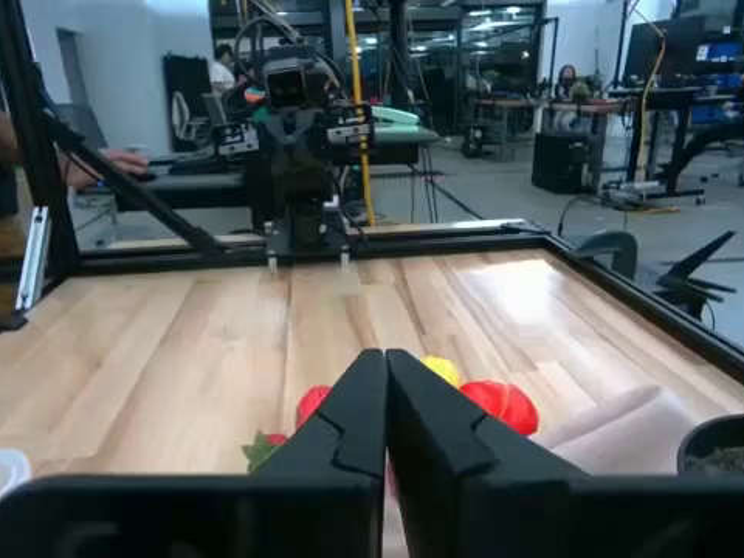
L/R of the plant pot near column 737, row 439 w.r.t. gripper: Right.
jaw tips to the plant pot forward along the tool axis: 103mm.
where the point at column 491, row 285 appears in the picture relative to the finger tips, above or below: Above.
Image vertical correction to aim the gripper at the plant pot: Down.
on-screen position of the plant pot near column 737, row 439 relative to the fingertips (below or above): Below.
